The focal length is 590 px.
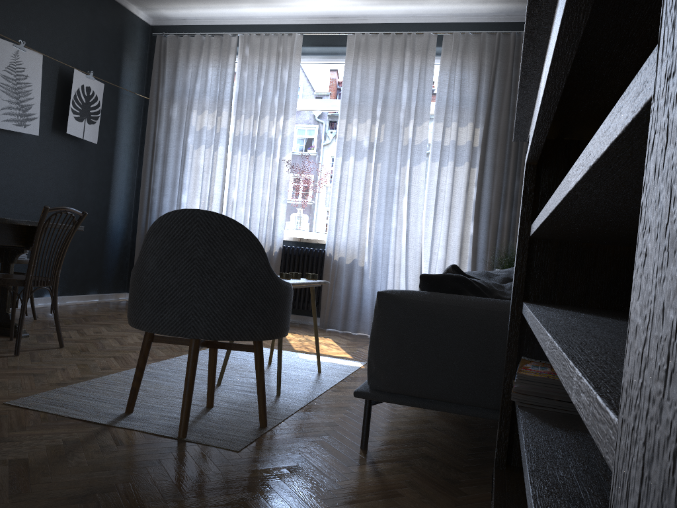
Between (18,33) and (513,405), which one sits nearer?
(513,405)

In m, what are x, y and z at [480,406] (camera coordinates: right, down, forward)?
(0.49, 0.49, 2.00)

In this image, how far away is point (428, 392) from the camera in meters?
2.03

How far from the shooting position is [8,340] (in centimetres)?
351

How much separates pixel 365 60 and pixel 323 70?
0.69 metres

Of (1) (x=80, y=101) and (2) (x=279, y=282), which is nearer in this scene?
(2) (x=279, y=282)

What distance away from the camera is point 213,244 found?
2037mm

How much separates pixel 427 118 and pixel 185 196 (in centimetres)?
253

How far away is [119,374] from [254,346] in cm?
101

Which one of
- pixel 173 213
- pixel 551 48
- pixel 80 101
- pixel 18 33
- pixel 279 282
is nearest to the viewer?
pixel 551 48

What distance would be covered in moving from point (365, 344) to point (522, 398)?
10.9 feet

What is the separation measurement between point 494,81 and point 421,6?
3.17ft

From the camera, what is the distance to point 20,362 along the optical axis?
2981 mm

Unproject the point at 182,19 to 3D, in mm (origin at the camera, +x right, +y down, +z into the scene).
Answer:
(-1635, -2548, 6129)

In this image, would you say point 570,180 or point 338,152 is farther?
point 338,152

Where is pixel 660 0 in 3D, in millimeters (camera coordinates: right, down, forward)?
(490, -399, 891)

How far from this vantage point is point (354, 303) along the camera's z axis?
543 centimetres

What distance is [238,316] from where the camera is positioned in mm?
2106

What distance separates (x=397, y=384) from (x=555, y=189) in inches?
33.1

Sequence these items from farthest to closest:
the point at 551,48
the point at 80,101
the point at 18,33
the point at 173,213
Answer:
the point at 80,101
the point at 18,33
the point at 173,213
the point at 551,48

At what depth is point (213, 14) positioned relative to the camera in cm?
593

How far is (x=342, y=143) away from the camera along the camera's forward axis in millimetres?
5489

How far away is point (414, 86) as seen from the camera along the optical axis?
210 inches
